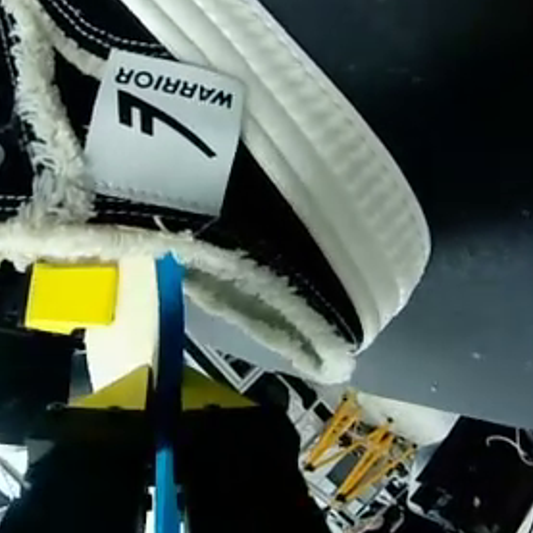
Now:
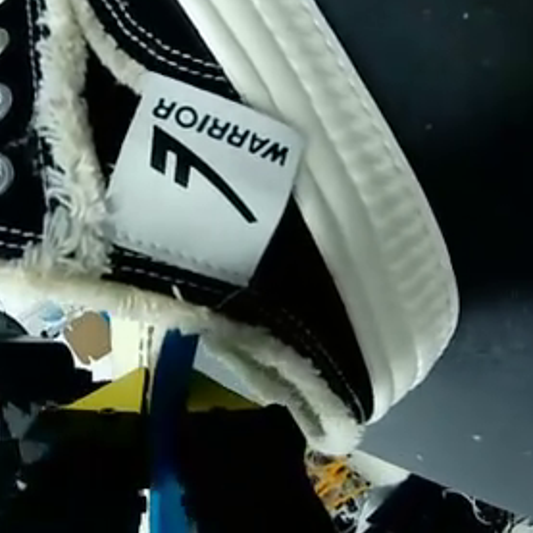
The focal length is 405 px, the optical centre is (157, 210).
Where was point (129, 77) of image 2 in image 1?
[92, 69]
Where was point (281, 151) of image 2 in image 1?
[227, 96]
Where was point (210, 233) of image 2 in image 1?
[178, 172]
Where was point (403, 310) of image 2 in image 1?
[366, 227]
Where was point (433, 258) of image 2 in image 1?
[387, 177]
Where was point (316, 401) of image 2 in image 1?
[302, 324]
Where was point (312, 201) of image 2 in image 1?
[259, 140]
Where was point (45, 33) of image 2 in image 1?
[16, 41]
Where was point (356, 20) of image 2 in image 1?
out of view
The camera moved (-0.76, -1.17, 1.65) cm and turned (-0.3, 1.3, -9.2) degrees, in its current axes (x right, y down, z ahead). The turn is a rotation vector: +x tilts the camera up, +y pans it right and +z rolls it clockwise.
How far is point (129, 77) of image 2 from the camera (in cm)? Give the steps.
Match in image 1: (92, 69)
Lens distortion: too large to triangulate
Estimated depth ~ 8.5 cm
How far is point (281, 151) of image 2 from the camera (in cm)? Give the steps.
Match in image 1: (227, 96)
Lens distortion: too large to triangulate
Estimated depth ~ 8.1 cm
